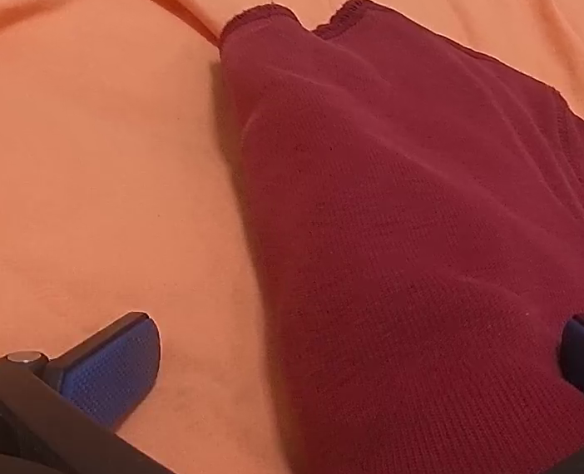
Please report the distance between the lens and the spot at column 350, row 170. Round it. About 7 inches
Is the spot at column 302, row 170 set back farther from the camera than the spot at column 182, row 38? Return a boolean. False
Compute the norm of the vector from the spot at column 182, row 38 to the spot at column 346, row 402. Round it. About 7 inches
